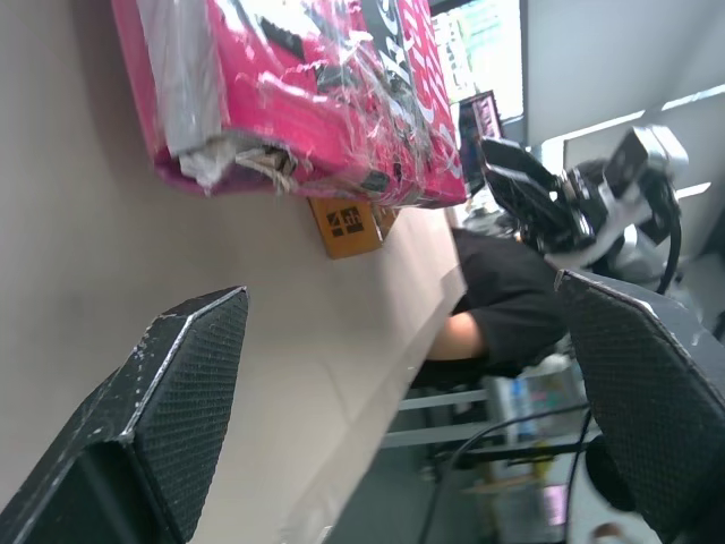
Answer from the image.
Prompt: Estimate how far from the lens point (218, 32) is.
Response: About 0.094 m.

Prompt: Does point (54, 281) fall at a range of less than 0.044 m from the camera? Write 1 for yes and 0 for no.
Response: 0

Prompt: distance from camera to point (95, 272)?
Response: About 0.106 m.

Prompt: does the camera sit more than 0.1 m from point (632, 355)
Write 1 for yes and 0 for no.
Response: 0

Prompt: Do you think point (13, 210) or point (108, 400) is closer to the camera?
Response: Point (108, 400).

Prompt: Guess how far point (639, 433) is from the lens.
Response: About 0.071 m.

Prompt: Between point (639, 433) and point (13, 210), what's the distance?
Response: About 0.127 m.

